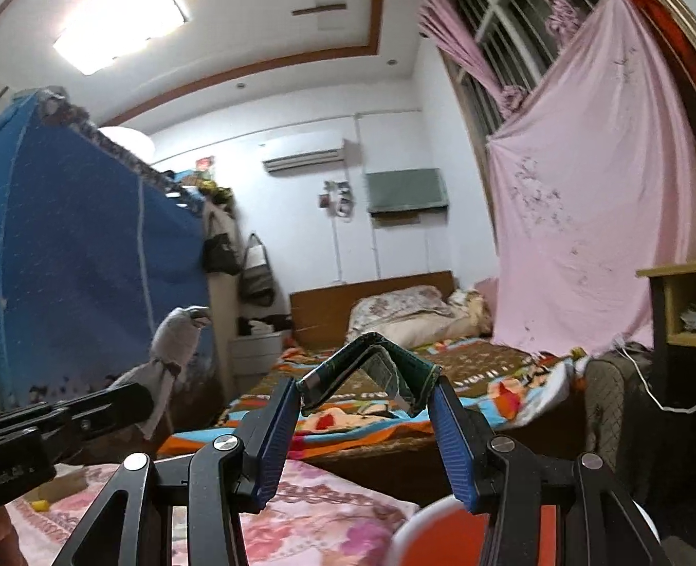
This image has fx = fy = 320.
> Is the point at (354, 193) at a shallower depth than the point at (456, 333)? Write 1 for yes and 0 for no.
0
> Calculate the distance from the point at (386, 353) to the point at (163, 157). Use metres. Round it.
3.8
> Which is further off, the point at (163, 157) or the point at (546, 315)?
point at (163, 157)
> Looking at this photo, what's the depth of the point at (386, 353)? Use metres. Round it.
0.1
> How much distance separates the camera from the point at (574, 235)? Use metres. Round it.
1.0
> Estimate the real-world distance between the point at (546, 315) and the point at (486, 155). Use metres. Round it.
1.1
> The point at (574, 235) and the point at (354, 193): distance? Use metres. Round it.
2.1
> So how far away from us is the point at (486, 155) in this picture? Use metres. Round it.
1.8
